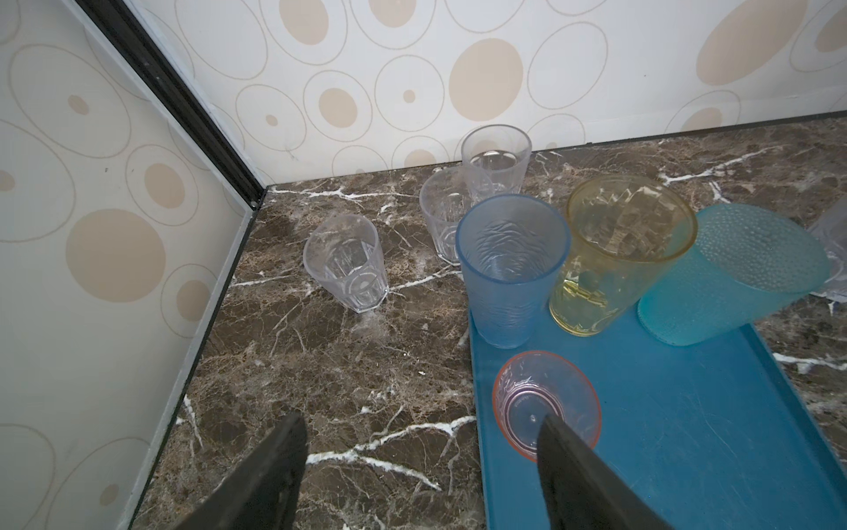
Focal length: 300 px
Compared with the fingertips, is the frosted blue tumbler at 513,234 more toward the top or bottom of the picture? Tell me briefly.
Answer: The frosted blue tumbler at 513,234 is closer to the top edge than the fingertips.
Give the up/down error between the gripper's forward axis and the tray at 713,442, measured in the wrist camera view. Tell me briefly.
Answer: Should be 5.9 inches down.
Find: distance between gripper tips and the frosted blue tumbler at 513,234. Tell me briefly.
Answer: 7.8 inches away.
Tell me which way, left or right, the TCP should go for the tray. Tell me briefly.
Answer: Right, that's it.
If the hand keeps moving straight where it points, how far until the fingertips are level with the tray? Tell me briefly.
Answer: The tray is 3.8 inches ahead.
